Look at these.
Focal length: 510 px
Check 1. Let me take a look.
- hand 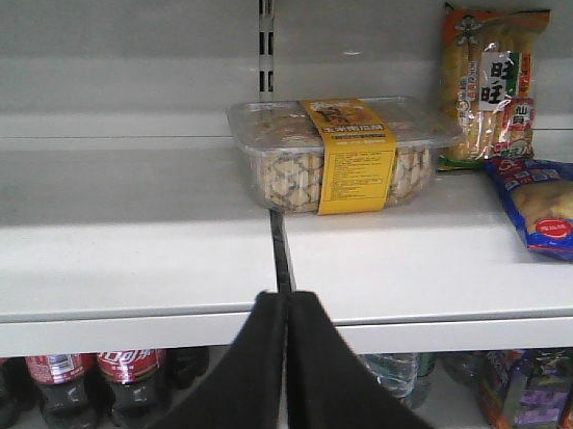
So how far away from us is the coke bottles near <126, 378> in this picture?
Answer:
58.9 cm.
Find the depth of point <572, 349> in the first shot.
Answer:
57.1 cm.
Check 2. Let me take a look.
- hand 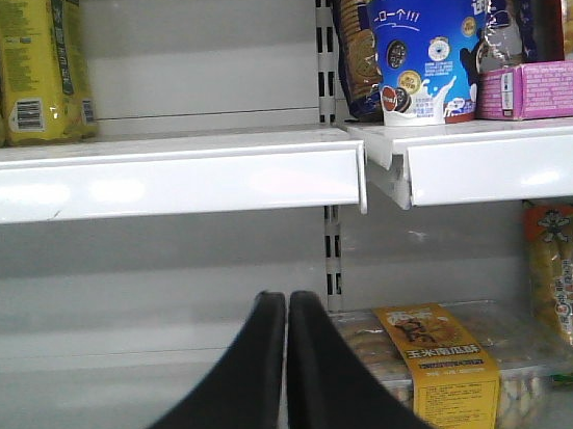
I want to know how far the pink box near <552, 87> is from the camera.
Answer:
31.9 cm.
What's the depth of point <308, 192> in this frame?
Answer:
25.9 cm.
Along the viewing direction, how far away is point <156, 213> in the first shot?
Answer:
55.5 cm.
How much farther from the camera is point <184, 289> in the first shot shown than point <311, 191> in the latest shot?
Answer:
17.9 cm.
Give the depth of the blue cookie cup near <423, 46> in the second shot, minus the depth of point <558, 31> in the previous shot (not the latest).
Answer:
-31.7 cm.
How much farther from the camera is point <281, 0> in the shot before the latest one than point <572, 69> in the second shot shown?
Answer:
30.6 cm.
